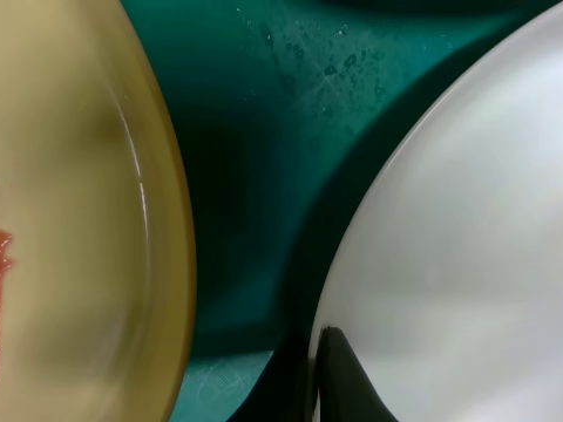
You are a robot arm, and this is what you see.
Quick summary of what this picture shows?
A close-up of a yellowish dish on the left and a white one on the right over a dark green surface, with black gripper tips at the white one's rim.

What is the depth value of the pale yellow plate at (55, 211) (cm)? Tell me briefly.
The camera sees the pale yellow plate at (55, 211) at a depth of 8.6 centimeters.

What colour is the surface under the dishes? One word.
Green

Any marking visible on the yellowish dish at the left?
Yes, there's a small red mark at the left edge of the photo.

